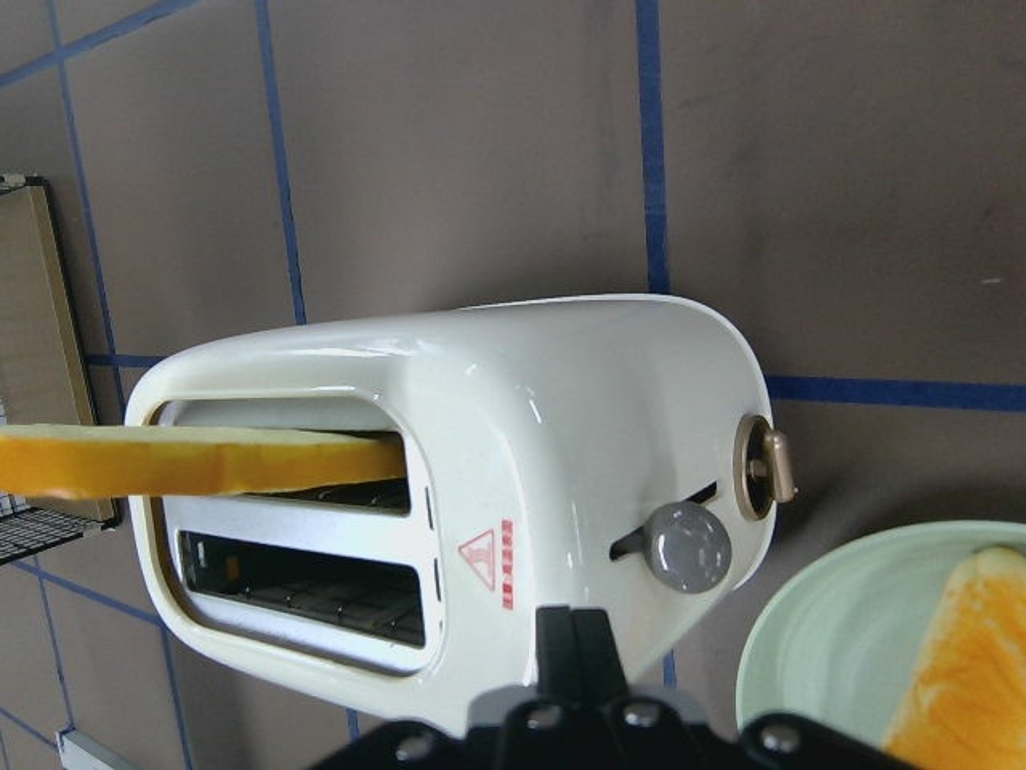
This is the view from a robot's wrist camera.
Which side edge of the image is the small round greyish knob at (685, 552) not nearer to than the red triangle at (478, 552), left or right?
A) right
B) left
B
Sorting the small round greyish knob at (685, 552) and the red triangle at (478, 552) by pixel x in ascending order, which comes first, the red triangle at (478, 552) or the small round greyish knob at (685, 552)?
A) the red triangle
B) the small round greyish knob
A
